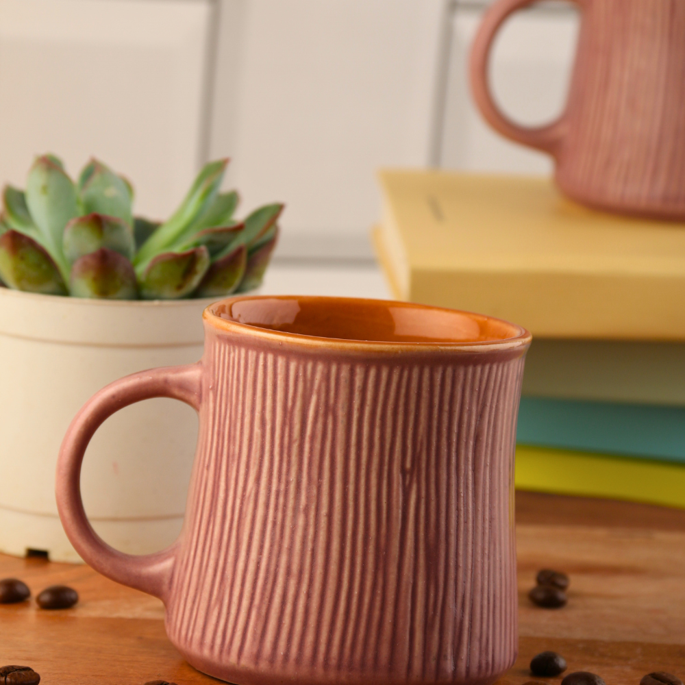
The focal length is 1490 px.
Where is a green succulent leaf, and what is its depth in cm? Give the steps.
Position in the image: (51, 206)
Edges: (44, 155), (65, 280)
Apparent span = √((65 − 44)² + (280 − 155)²) = 127 px
Physical span ≈ 3.9 cm
Distance from the camera = focal length × physical span ÷ apparent span = 1490 × 3.9 ÷ 127 = 45.8 cm
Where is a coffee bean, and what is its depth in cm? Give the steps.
Position in the image: (57, 597)
Edges: (35, 600), (78, 595)
Apparent span = √((78 − 35)² + (600 − 595)²) = 43 px
Physical span ≈ 1.2 cm
Distance from the camera = focal length × physical span ÷ apparent span = 1490 × 1.2 ÷ 43 = 41.6 cm
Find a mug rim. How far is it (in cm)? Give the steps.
Position in the image: (361, 344)
Edges: (202, 316), (531, 338)
Apparent span = √((531 − 202)² + (338 − 316)²) = 330 px
Physical span ≈ 7.9 cm
Distance from the camera = focal length × physical span ÷ apparent span = 1490 × 7.9 ÷ 330 = 35.7 cm
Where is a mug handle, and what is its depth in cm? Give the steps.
Position in the image: (72, 461)
Edges: (103, 574), (133, 375)
Apparent span = √((133 − 103)² + (574 − 375)²) = 201 px
Physical span ≈ 5.1 cm
Distance from the camera = focal length × physical span ÷ apparent span = 1490 × 5.1 ÷ 201 = 37.8 cm
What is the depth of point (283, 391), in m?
0.356
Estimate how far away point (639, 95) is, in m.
0.595
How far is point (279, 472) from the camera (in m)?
0.358
